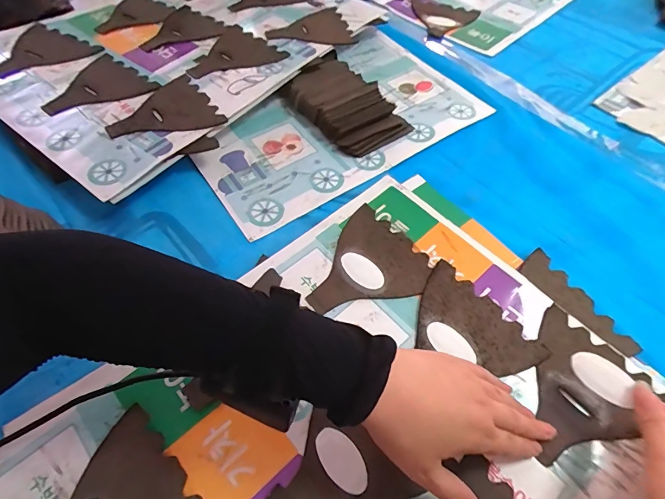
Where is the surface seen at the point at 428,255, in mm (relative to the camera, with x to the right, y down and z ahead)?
(101, 6, 405)

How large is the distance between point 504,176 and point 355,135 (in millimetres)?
192

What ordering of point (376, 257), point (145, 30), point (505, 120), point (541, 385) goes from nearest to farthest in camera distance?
1. point (541, 385)
2. point (376, 257)
3. point (505, 120)
4. point (145, 30)

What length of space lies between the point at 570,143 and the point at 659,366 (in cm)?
29.5

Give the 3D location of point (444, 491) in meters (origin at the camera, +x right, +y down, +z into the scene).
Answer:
(0.074, 0.159, 0.255)

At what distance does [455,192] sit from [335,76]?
0.755ft

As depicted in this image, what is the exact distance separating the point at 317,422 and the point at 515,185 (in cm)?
35.8

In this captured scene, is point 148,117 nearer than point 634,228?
No

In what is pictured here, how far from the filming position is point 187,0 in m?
0.674

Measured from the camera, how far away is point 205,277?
254 millimetres

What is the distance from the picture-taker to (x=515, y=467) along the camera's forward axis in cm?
30.1

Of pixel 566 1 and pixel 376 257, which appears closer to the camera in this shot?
pixel 376 257

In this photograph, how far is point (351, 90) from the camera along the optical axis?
51.3 centimetres

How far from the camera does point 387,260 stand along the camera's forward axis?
1.318 feet

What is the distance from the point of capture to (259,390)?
23.8 centimetres

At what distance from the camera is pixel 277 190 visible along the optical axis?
18.20 inches

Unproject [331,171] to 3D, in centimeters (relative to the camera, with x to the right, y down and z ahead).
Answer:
(-0.2, -9.5, 47.3)

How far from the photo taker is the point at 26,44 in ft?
2.001

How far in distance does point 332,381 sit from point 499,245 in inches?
10.85

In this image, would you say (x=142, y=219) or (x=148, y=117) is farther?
(x=148, y=117)

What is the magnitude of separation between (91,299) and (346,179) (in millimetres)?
306

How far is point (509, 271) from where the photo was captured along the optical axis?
1.294 ft

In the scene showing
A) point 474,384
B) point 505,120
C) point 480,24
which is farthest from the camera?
point 480,24
